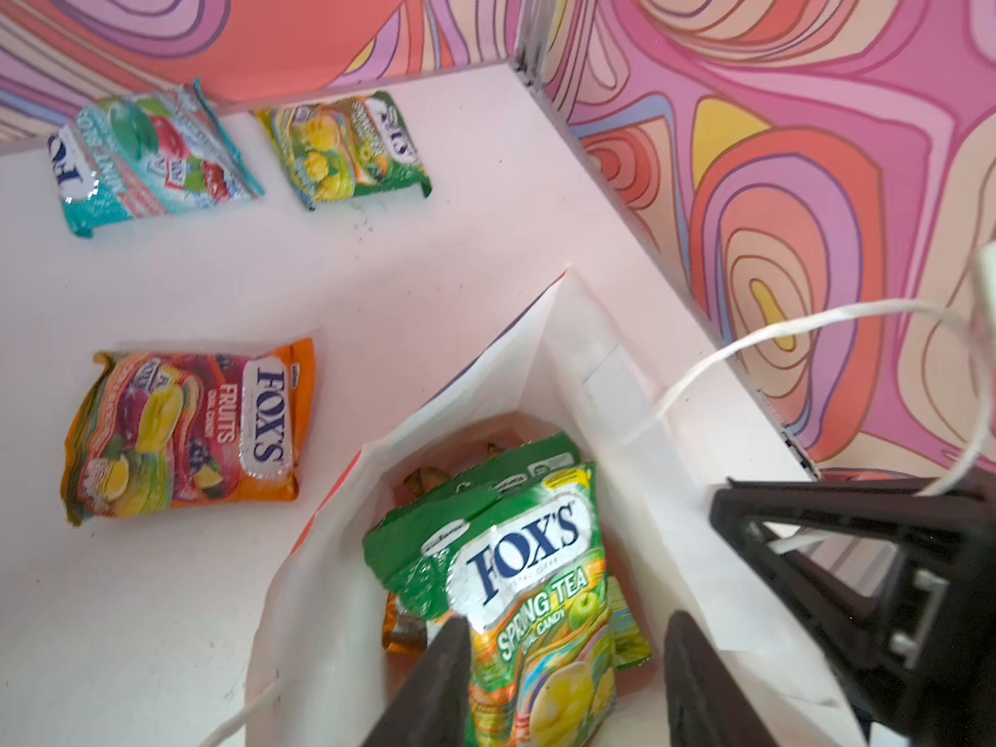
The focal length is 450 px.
Input: sideways move needed to align with the orange pouch at x=187, y=429?
Output: left 27.7 cm
Input: What's the remaining forward stroke to the orange pouch at x=187, y=429?
Output: 22.9 cm
